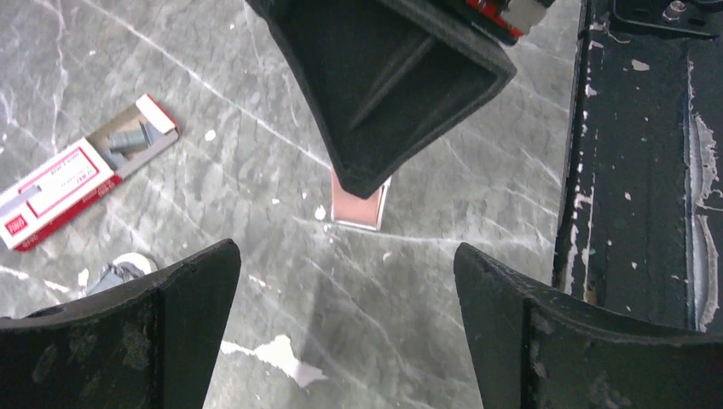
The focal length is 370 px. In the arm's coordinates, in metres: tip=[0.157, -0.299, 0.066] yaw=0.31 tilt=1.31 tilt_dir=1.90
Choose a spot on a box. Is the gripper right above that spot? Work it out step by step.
Box: at (81, 174)
Going straight down, the gripper lands at: (356, 282)
Offset right in the image ≈ -0.169 m
Offset up in the image ≈ 0.063 m
Image right, in the arm's axes = (cos(yaw), sin(yaw)) = (cos(0.31), sin(0.31)) = (0.952, 0.305)
Image up, in the arm's axes = (-sin(yaw), cos(yaw)) = (-0.305, 0.952)
Move = offset right · image right + offset up · image up = -0.169 · (0.952, 0.305) + 0.063 · (-0.305, 0.952) = (-0.180, 0.008) m
New position = tip + move = (0.157, -0.299) + (-0.180, 0.008) = (-0.023, -0.291) m
Length of the move = √((-0.180)² + 0.008²) = 0.180 m
Lined up (within 0.02 m)? 0.180 ≥ 0.02, so no
